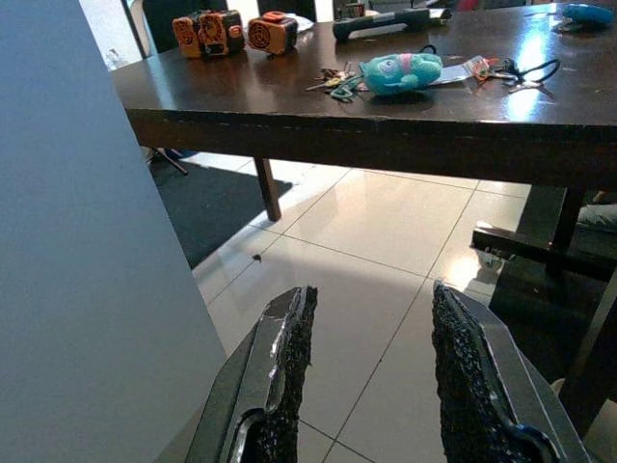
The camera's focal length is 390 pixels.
Input: Along the viewing direction, how far away is the spot at (x=26, y=208)? Round it.
Output: 0.46 m
Input: Of the two, the spot at (x=575, y=286) and the spot at (x=467, y=145), which is closest to the camera?
Output: The spot at (x=467, y=145)
Input: Has the spot at (x=81, y=123) got more than 1 m of space between it and the camera? Reply YES or NO.
Output: NO
Input: Let me check the distance from the spot at (x=26, y=208) to the spot at (x=470, y=124). Round it.
Output: 0.51 m
Input: Is distance camera to the spot at (x=470, y=124) smaller than 0.29 m? Reply YES or NO.
Output: NO
